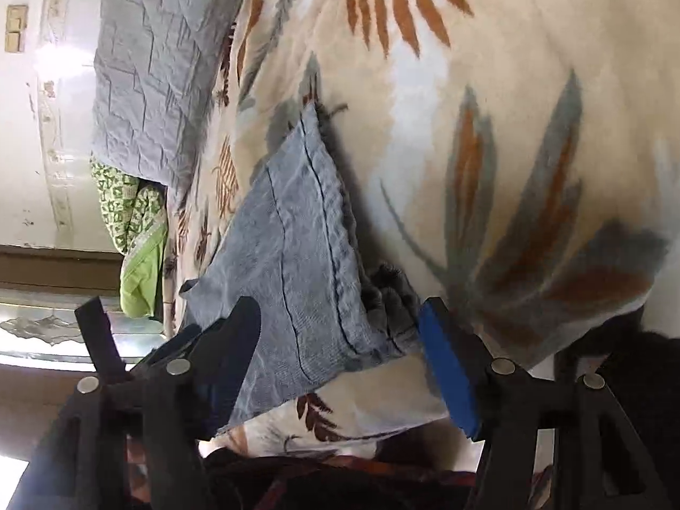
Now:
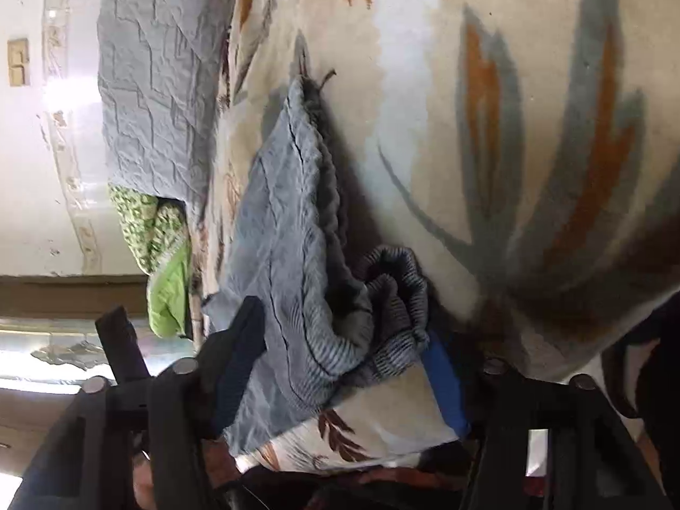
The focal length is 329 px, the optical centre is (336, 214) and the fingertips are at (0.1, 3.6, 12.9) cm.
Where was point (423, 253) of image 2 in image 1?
[409, 270]
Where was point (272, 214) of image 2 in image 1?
[279, 220]
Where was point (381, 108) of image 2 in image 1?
[387, 152]
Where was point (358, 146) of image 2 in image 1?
[363, 177]
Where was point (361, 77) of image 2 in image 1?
[372, 119]
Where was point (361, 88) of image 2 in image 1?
[371, 130]
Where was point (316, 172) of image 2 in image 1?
[340, 199]
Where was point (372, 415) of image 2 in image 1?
[350, 397]
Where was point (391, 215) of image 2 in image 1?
[386, 237]
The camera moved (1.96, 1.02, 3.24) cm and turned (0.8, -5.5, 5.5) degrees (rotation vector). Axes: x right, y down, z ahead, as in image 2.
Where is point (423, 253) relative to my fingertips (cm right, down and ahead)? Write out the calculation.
In image 1: (409, 270)
Lens distortion: small
Corrected for the turn = (409, 270) rotated by (-0.8, 5.5, -5.5) degrees = (449, 267)
Disparity in x = 449 - 423 = 26 px
Pixels from centre = 449 - 336 = 113 px
Depth = (focal length * move right - pixels from centre * move ahead) / disparity = (329 * 1.96 - 113 * 3.24) / 26 = (644.84 - 366.12) / 26 = 278.72 / 26 = 10.7 cm
Right of the camera = (x - centre x) * depth / focal length = (423 - 336) * 10.7 / 329 = 2.8 cm
Down from the camera = (y - centre y) * depth / focal length = (253 - 214) * 10.7 / 329 = 1.3 cm
Offset = (right, down, depth) - fingertips = (2.8, 1.3, 10.7) - (0.1, 3.6, 12.9) = (2.7, -2.3, -2.2) cm
Between the fingers? no
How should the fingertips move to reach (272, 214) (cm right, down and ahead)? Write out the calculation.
In image 1: (279, 220)
Lens distortion: small
Corrected for the turn = (279, 220) rotated by (-0.8, 5.5, -5.5) degrees = (312, 228)
Disparity in x = 312 - 272 = 40 px
Pixels from centre = 312 - 336 = -24 px
Depth = (focal length * move right - pixels from centre * move ahead) / disparity = (329 * 1.96 - (-24) * 3.24) / 40 = (644.84 - (-77.76)) / 40 = 722.6 / 40 = 18.1 cm
Right of the camera = (x - centre x) * depth / focal length = (272 - 336) * 18.1 / 329 = -3.5 cm
Down from the camera = (y - centre y) * depth / focal length = (214 - 214) * 18.1 / 329 = 0.0 cm
Offset = (right, down, depth) - fingertips = (-3.5, 0.0, 18.1) - (0.1, 3.6, 12.9) = (-3.6, -3.6, 5.2) cm
Between the fingers? no
